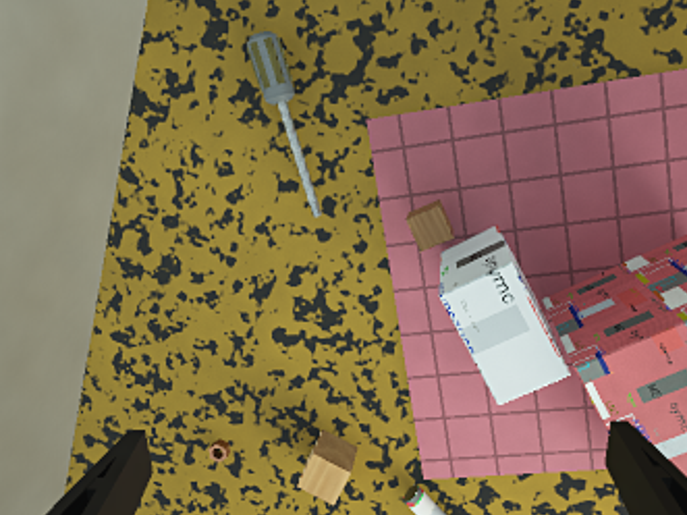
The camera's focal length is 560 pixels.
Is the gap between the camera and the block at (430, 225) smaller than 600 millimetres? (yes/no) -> Yes.
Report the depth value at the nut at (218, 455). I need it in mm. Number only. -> 433
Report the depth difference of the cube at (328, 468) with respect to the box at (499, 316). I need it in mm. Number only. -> 110
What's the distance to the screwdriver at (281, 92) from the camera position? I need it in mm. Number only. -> 334
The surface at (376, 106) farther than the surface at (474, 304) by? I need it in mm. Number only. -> 64
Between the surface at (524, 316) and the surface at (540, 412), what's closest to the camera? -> surface at (524, 316)
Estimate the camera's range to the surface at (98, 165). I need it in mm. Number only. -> 800
